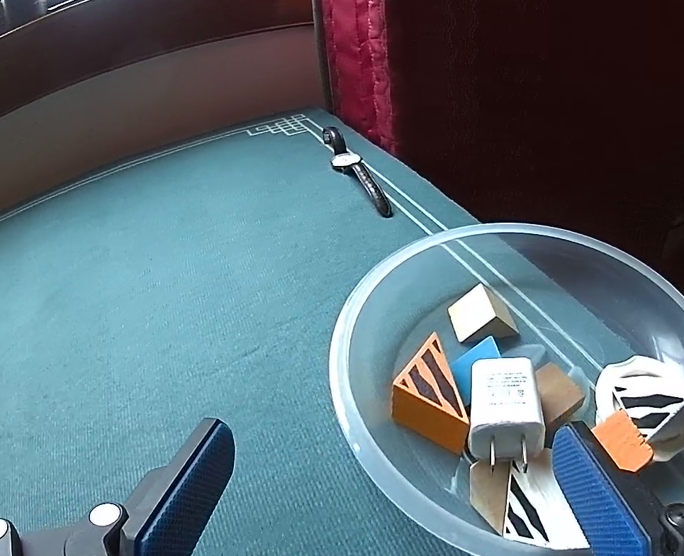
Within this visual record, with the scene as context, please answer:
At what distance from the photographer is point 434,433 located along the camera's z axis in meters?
0.197

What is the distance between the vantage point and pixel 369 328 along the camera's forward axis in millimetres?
243

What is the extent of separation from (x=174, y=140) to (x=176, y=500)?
0.588m

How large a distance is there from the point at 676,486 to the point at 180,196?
466 mm

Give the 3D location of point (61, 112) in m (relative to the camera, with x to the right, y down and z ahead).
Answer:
(-0.393, -0.230, 0.479)

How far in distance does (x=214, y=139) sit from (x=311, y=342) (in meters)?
0.383

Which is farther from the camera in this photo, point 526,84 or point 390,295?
point 526,84

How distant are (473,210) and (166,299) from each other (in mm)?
372

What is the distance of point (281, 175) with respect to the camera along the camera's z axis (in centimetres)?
43.5

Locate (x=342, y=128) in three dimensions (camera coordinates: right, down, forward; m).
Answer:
(-0.003, -0.186, 0.520)

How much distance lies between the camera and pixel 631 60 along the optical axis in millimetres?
483

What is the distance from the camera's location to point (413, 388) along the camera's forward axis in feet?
0.635

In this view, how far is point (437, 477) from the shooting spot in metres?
0.186

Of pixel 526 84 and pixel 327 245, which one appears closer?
pixel 327 245

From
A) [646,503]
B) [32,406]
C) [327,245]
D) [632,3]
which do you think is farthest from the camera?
[632,3]

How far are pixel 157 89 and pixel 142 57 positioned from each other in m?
0.054

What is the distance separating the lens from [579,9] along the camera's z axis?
40.4cm

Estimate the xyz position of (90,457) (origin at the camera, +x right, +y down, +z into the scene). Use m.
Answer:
(-0.147, 0.098, 0.203)

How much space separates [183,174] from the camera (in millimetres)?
460

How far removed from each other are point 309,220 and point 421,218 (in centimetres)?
9.4

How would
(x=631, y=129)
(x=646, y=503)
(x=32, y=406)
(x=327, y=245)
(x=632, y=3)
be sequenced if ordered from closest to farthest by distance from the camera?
(x=646, y=503)
(x=32, y=406)
(x=327, y=245)
(x=632, y=3)
(x=631, y=129)

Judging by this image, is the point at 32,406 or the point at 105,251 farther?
the point at 105,251

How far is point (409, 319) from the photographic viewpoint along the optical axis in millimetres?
268
